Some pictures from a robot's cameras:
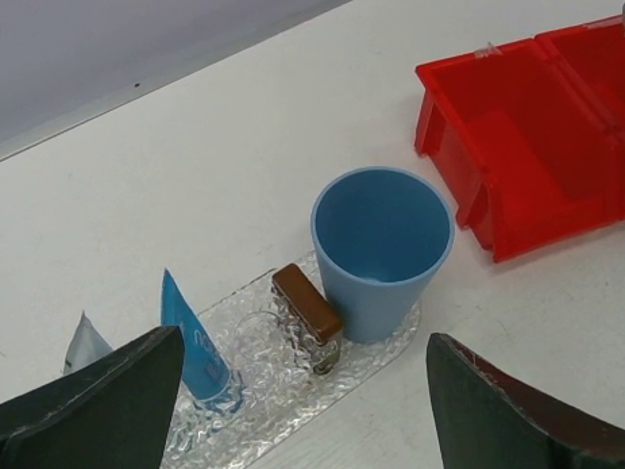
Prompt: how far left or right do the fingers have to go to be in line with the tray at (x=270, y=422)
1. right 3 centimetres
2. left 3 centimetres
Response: 2

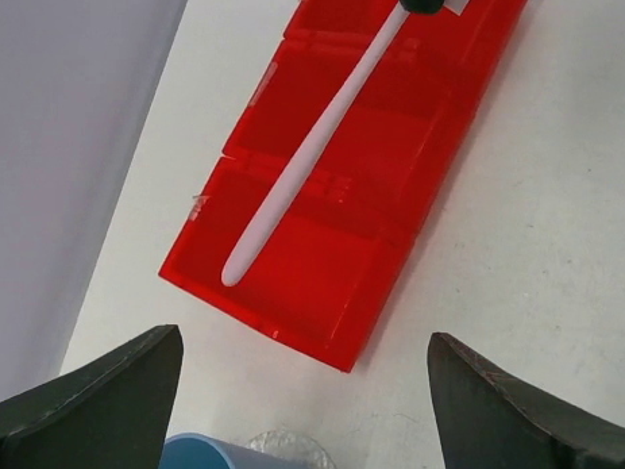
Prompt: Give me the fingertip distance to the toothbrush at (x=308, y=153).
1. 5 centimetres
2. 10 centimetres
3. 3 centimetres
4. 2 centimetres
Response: 2

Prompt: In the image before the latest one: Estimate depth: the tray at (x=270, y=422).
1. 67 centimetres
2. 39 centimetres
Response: 2

